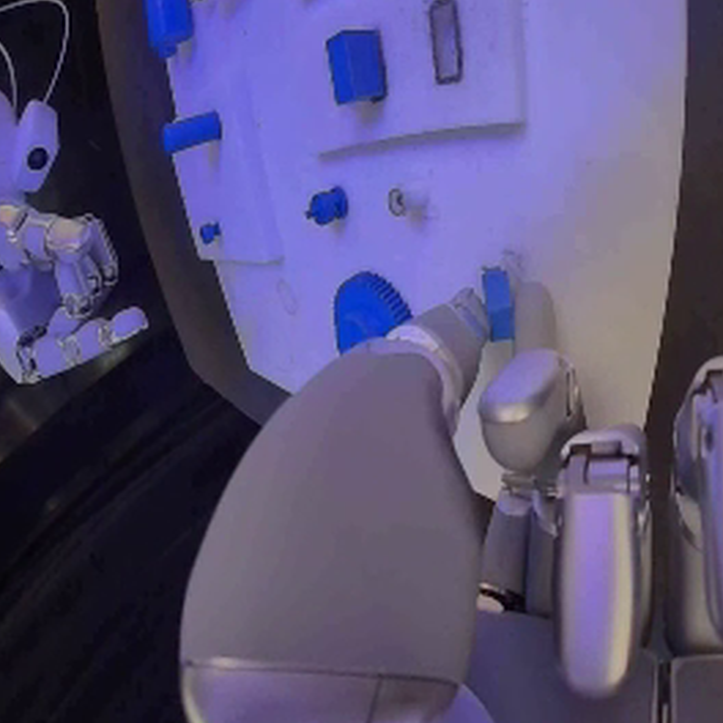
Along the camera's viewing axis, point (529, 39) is 9.7 centimeters out.
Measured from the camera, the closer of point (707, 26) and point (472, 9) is point (707, 26).
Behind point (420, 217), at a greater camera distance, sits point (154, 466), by 88.3 centimeters.
